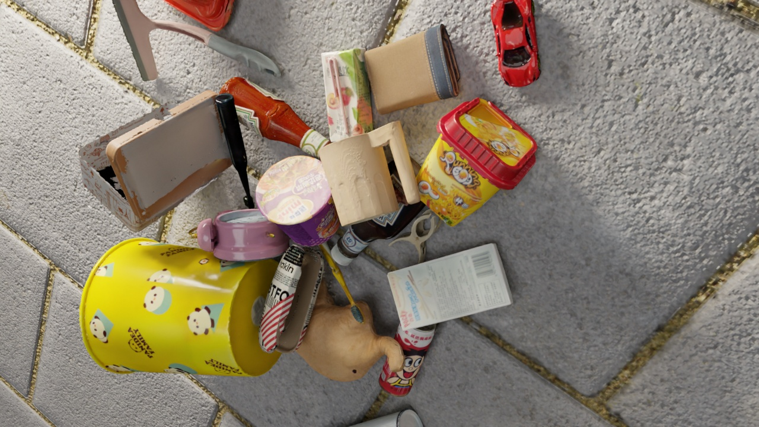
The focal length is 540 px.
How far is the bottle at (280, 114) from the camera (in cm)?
79.2
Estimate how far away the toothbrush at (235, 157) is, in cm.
82.6
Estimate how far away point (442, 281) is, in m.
0.733
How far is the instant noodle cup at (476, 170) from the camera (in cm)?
67.1
